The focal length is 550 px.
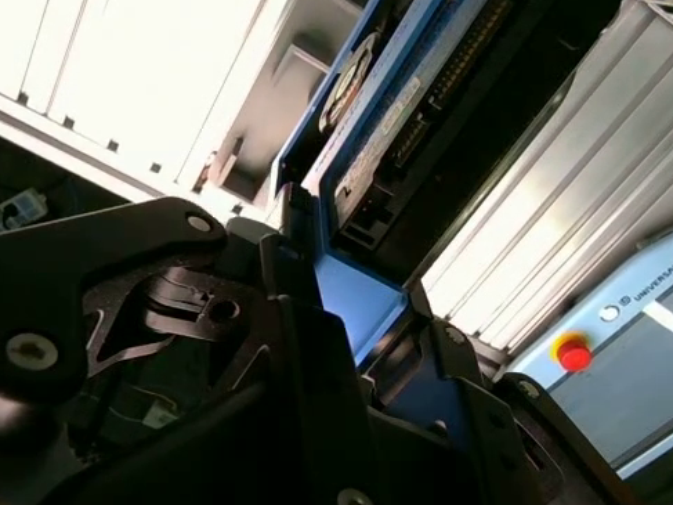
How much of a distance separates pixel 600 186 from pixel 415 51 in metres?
0.425

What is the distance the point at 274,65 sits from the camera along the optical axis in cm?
43.3

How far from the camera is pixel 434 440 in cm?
9.3

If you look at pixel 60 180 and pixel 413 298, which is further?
pixel 60 180

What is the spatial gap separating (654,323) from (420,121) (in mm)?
511

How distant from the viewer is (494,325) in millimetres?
573

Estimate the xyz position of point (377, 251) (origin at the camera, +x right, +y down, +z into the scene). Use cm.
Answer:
(1.0, 0.0, 13.8)

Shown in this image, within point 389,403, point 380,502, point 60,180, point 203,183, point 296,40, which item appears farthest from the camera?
point 60,180

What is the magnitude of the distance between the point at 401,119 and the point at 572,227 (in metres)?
0.442

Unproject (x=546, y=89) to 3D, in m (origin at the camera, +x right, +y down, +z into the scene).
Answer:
(0.044, -0.034, 0.120)

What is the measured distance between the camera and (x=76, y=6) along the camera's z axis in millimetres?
411

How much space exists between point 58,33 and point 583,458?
1.509 ft

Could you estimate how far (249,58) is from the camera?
43.7 cm

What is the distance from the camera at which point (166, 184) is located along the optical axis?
0.481m

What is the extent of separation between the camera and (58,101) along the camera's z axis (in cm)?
44.3

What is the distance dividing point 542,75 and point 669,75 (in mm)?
424

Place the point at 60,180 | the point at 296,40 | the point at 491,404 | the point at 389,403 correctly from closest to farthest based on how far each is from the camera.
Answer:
the point at 491,404 < the point at 389,403 < the point at 296,40 < the point at 60,180

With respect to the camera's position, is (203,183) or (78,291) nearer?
(78,291)

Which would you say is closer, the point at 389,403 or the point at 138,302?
the point at 138,302

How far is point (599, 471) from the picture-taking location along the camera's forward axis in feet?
0.349

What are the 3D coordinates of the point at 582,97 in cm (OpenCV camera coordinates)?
(20.1, -12.7, 46.7)

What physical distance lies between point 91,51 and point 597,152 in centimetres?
43.0

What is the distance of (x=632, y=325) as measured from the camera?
54.0cm
